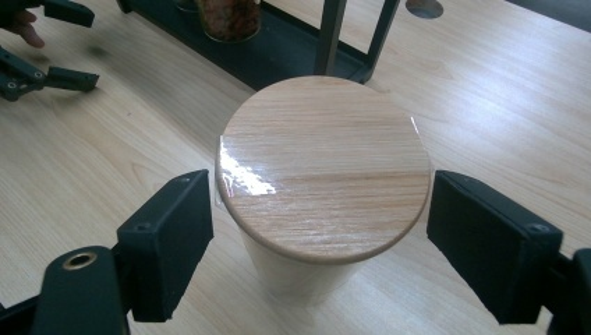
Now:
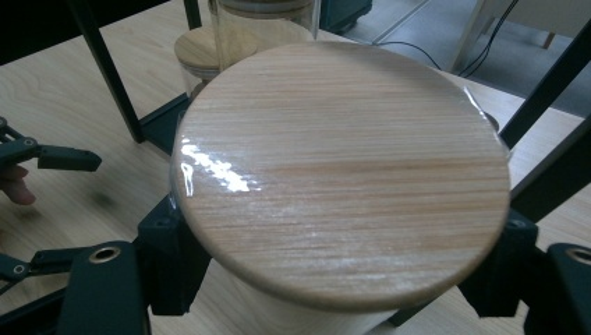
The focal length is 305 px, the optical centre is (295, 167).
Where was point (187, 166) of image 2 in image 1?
moved
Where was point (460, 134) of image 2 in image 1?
moved
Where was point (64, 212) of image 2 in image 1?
[67, 60]
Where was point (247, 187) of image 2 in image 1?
moved
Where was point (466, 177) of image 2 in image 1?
moved
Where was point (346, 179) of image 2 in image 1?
moved
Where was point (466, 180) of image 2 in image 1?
moved
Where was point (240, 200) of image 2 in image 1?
moved
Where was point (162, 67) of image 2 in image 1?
out of view
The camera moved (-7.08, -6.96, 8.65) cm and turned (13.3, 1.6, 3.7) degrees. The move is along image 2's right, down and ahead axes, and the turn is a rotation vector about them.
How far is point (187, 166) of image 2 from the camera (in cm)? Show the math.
Match in image 1: it moved, so can't triangulate
Depth by eye ~ 6.2 cm
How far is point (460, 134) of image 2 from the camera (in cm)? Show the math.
Match in image 1: it moved, so can't triangulate
Depth by eye ~ 6.9 cm
